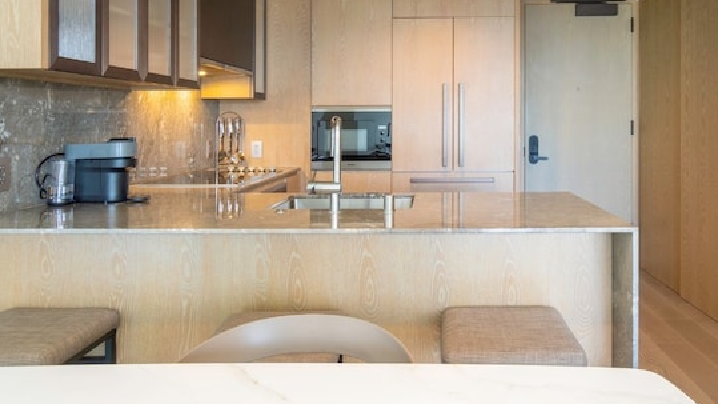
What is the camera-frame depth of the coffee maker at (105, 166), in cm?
224.8
